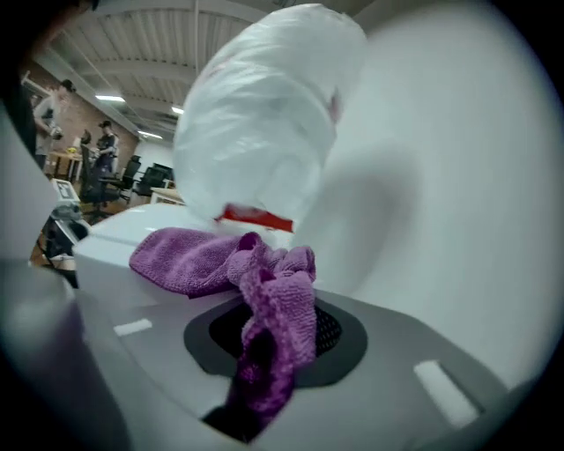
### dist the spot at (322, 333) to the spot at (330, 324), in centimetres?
around 1.0 centimetres

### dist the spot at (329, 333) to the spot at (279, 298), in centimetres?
around 3.7 centimetres

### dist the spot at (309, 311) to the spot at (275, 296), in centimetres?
around 2.2 centimetres

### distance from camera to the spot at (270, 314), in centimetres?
around 6.4 centimetres

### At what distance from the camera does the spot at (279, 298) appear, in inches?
around 2.6 inches

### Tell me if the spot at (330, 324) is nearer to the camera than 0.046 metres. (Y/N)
N

